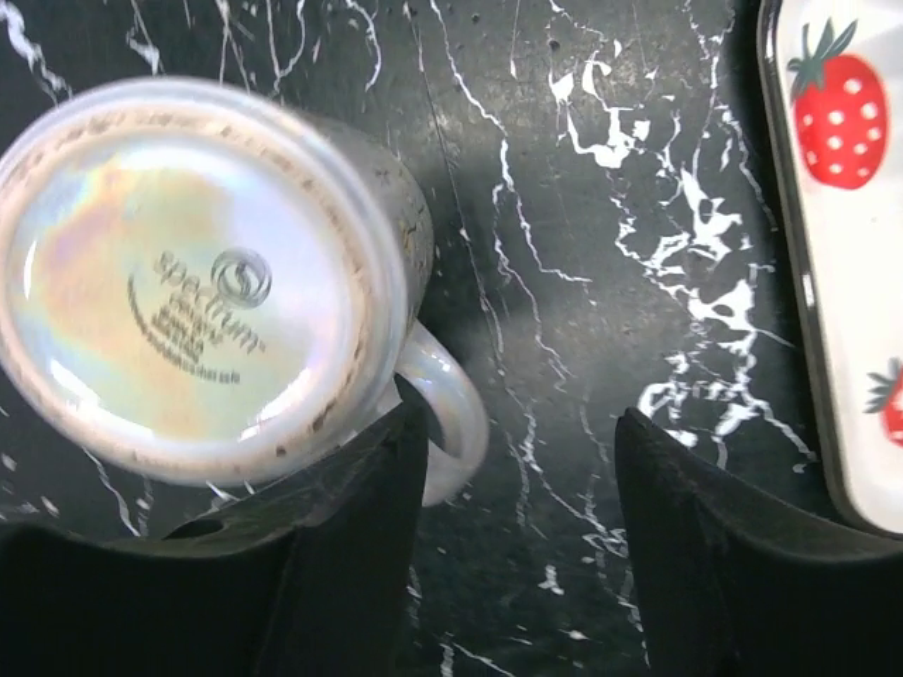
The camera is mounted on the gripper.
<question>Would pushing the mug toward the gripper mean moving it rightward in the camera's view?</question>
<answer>Yes.</answer>
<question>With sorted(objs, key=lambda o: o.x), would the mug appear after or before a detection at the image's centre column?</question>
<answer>Before.</answer>
